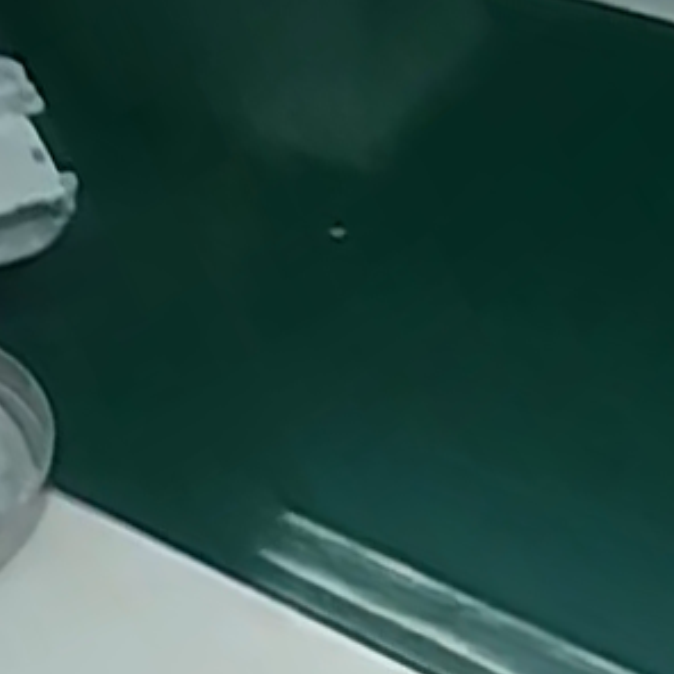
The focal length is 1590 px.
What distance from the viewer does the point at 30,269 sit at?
0.534 metres

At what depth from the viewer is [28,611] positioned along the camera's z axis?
0.393 m

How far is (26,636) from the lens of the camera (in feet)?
1.263

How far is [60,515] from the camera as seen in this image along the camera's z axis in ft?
1.398

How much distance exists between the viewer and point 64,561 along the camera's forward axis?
41.0cm

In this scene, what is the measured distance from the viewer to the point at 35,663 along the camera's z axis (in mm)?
376

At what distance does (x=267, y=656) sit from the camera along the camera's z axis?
0.383m
